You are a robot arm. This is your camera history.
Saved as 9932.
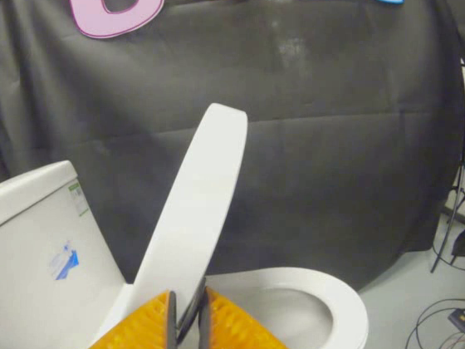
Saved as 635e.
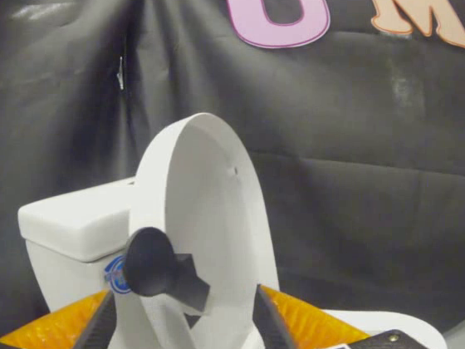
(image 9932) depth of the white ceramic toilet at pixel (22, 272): 24.7 centimeters
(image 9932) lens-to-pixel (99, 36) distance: 61.7 centimeters
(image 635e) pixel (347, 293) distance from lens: 66.8 centimeters
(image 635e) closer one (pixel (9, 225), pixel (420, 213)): pixel (9, 225)
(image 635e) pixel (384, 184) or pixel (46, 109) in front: pixel (46, 109)
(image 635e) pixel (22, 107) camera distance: 42.3 centimeters
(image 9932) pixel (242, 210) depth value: 73.8 centimeters
